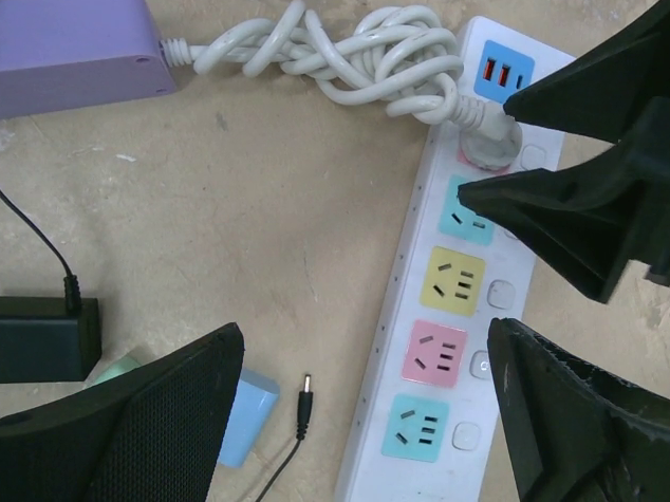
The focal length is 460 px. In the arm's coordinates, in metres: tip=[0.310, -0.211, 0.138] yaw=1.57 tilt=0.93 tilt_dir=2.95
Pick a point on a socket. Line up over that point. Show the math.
Socket: at (457, 281)
Where the gripper would land: (330, 306)
Error right in the image ≈ 0.068 m
Error up in the image ≈ 0.015 m
Image right, in the arm's axes = (cos(yaw), sin(yaw)) = (cos(1.57), sin(1.57)) = (0.001, 1.000)
Image up, in the arm's axes = (-sin(yaw), cos(yaw)) = (-1.000, 0.001)
Move = error right * image right + error up * image up = 0.068 * (0.001, 1.000) + 0.015 * (-1.000, 0.001) = (-0.015, 0.068) m
Target = tip + move = (0.310, -0.211) + (-0.015, 0.068) = (0.295, -0.143) m
Distance to move = sqrt((-0.015)^2 + 0.068^2) = 0.070 m
Lined up to begin with (within 0.02 m)? 0.070 >= 0.02, so no
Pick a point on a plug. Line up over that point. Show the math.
Plug: at (491, 152)
Where the gripper would land: (330, 306)
Error right in the image ≈ 0.083 m
Error up in the image ≈ 0.086 m
Image right, in the arm's axes = (cos(yaw), sin(yaw)) = (cos(1.57), sin(1.57)) = (0.001, 1.000)
Image up, in the arm's axes = (-sin(yaw), cos(yaw)) = (-1.000, 0.001)
Move = error right * image right + error up * image up = 0.083 * (0.001, 1.000) + 0.086 * (-1.000, 0.001) = (-0.086, 0.083) m
Target = tip + move = (0.310, -0.211) + (-0.086, 0.083) = (0.224, -0.128) m
Distance to move = sqrt((-0.086)^2 + 0.083^2) = 0.120 m
Lined up to begin with (within 0.02 m)? 0.120 >= 0.02, so no
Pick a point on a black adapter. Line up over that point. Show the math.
Black adapter: at (22, 337)
Where the gripper would land: (330, 306)
Error right in the image ≈ -0.140 m
Error up in the image ≈ -0.011 m
Image right, in the arm's axes = (cos(yaw), sin(yaw)) = (cos(1.57), sin(1.57)) = (0.001, 1.000)
Image up, in the arm's axes = (-sin(yaw), cos(yaw)) = (-1.000, 0.001)
Move = error right * image right + error up * image up = -0.140 * (0.001, 1.000) + (-0.011) * (-1.000, 0.001) = (0.011, -0.140) m
Target = tip + move = (0.310, -0.211) + (0.011, -0.140) = (0.321, -0.351) m
Distance to move = sqrt(0.011^2 + (-0.140)^2) = 0.140 m
Lined up to begin with (within 0.02 m)? 0.140 >= 0.02, so no
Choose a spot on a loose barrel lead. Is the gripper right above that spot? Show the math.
Loose barrel lead: at (303, 394)
Where the gripper would land: (330, 306)
Error right in the image ≈ -0.015 m
Error up in the image ≈ -0.050 m
Image right, in the arm's axes = (cos(yaw), sin(yaw)) = (cos(1.57), sin(1.57)) = (0.001, 1.000)
Image up, in the arm's axes = (-sin(yaw), cos(yaw)) = (-1.000, 0.001)
Move = error right * image right + error up * image up = -0.015 * (0.001, 1.000) + (-0.050) * (-1.000, 0.001) = (0.050, -0.015) m
Target = tip + move = (0.310, -0.211) + (0.050, -0.015) = (0.360, -0.226) m
Distance to move = sqrt(0.050^2 + (-0.015)^2) = 0.052 m
Lined up (within 0.02 m)? 0.052 >= 0.02, so no
